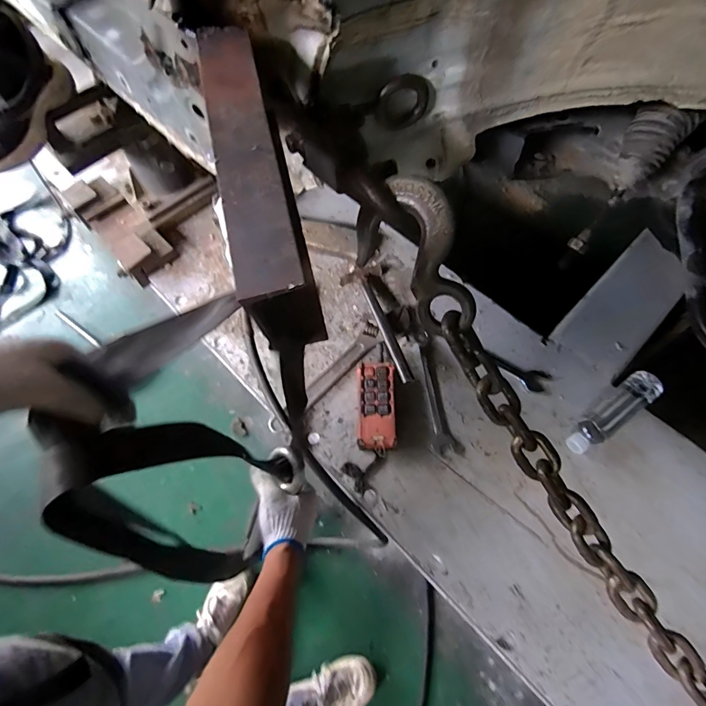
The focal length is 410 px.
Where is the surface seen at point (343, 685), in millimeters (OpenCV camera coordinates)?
(-22, 776, 963)

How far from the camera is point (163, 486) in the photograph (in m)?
1.255

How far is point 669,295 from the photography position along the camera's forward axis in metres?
0.879

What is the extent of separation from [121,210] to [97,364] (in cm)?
86.8

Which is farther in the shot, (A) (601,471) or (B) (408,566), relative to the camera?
(B) (408,566)

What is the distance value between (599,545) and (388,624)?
2.775ft

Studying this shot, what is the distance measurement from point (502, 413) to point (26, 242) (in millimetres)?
2130

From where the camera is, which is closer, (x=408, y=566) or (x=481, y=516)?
(x=481, y=516)

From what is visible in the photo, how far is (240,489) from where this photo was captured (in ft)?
4.182

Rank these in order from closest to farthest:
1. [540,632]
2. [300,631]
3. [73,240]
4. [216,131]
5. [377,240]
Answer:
1. [216,131]
2. [540,632]
3. [377,240]
4. [300,631]
5. [73,240]

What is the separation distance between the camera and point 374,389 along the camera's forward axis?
77.1cm

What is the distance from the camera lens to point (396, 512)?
27.76 inches

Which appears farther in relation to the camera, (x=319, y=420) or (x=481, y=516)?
(x=319, y=420)

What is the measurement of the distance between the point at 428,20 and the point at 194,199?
743mm

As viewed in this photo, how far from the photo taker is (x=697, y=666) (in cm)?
41.5

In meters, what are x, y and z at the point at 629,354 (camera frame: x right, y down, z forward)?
(0.564, 0.003, 0.842)

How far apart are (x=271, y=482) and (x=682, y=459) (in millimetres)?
714

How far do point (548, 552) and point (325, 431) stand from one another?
42.7 cm

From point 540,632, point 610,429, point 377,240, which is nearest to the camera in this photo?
point 540,632

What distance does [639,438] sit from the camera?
0.757 m

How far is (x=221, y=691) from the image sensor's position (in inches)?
14.17

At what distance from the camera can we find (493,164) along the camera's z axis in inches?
72.85

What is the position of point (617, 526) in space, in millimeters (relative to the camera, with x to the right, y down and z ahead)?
(441, 289, 687)
